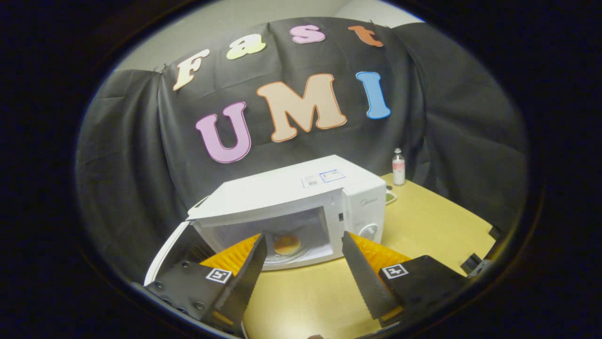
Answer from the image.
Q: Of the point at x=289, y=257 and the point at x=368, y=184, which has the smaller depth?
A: the point at x=368, y=184
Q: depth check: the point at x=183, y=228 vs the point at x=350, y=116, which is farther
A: The point at x=350, y=116 is the more distant one.
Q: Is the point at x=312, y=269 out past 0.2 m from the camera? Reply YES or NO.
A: YES
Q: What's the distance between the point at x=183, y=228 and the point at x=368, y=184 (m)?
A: Just about 0.352 m.
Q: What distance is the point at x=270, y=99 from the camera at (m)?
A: Approximately 0.581 m.
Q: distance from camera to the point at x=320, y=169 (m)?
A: About 0.385 m.
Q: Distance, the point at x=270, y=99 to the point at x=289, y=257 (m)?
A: ~0.671 m
